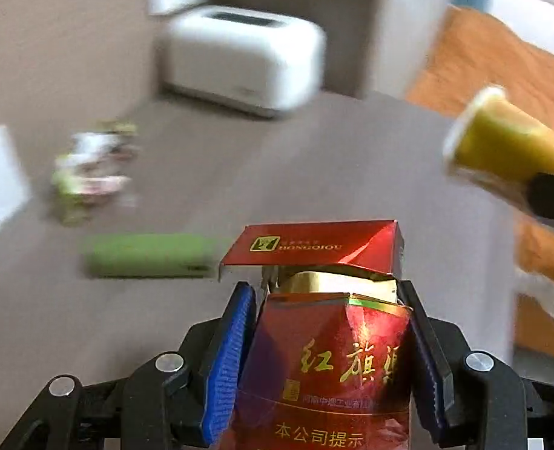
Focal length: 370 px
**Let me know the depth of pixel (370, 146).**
0.375 meters

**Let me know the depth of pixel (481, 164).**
0.142 meters

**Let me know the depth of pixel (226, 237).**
0.288 meters

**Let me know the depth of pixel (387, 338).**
0.090 meters

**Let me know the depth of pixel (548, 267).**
0.655 meters

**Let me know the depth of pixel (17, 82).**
0.248 meters

